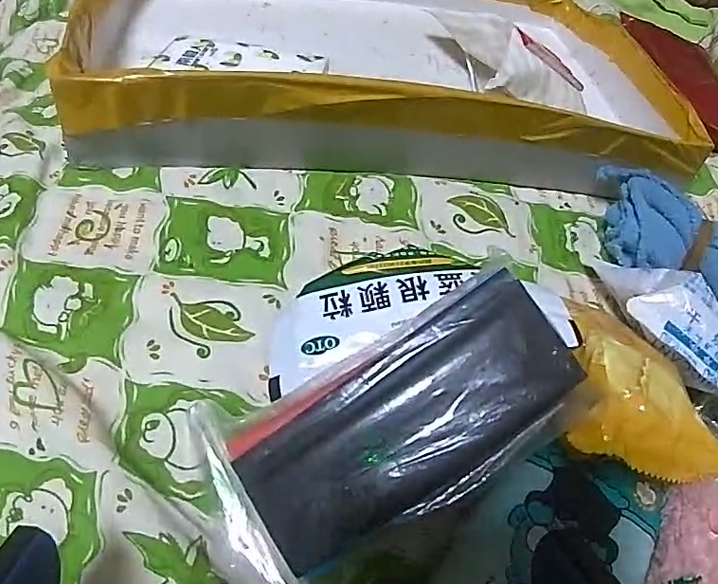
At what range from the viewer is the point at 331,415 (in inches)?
5.10

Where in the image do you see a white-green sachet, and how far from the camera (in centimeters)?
[356,314], 16.1 centimeters

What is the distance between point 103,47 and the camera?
257 mm

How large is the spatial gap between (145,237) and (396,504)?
5.03 inches

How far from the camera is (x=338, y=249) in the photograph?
20.6 cm

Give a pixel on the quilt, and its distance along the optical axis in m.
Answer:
(15,389), 0.142 m

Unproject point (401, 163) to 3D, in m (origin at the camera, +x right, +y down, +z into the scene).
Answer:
(0.018, -0.053, 0.235)

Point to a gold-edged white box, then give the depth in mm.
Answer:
(367, 100), 202 mm

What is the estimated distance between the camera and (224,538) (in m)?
0.132

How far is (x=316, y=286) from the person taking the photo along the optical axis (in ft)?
0.551

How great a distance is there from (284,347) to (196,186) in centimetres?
8.5

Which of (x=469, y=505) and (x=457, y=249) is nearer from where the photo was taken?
(x=469, y=505)

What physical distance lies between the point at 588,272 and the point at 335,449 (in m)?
0.150

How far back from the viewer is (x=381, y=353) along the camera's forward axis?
0.436 feet

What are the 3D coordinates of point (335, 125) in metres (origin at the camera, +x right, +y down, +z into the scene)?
(-0.008, -0.063, 0.214)

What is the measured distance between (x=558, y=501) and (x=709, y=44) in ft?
1.547

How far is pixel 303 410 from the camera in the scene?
133 millimetres

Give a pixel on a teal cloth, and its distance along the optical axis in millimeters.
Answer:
(499, 578), 124 millimeters

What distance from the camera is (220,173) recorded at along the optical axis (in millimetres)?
217

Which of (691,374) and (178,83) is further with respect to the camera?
(178,83)

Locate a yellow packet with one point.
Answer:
[639, 407]

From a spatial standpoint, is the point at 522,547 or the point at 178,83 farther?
the point at 178,83
